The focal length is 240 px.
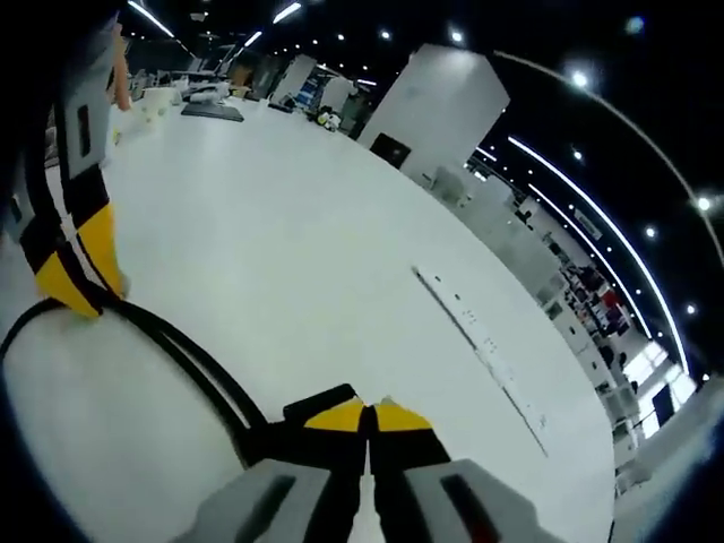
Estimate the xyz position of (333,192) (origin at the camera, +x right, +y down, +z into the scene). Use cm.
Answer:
(-5.2, -15.3, 36.0)

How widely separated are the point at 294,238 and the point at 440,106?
9.538 feet

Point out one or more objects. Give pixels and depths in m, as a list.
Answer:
- desk [283, 226]: 0.225 m
- strap [190, 364]: 0.086 m
- thin pale strip [475, 328]: 0.277 m

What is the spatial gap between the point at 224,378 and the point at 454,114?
3160 millimetres

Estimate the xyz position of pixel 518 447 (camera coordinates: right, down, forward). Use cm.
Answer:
(15.1, 15.8, 15.9)

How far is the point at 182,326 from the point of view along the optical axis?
0.345ft

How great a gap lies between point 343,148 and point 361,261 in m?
0.728

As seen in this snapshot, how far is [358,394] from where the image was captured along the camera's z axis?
13.7 centimetres

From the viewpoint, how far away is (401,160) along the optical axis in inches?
95.77

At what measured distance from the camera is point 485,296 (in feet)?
1.251

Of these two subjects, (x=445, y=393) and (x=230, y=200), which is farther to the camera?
(x=230, y=200)

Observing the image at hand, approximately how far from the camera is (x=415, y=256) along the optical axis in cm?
33.8

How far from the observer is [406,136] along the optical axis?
7.976 feet

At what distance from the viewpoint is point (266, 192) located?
10.18 inches

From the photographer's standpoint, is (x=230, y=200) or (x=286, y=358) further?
(x=230, y=200)

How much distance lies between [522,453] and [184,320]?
30.1 centimetres

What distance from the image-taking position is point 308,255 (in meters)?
0.213

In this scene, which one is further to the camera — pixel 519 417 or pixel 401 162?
pixel 401 162
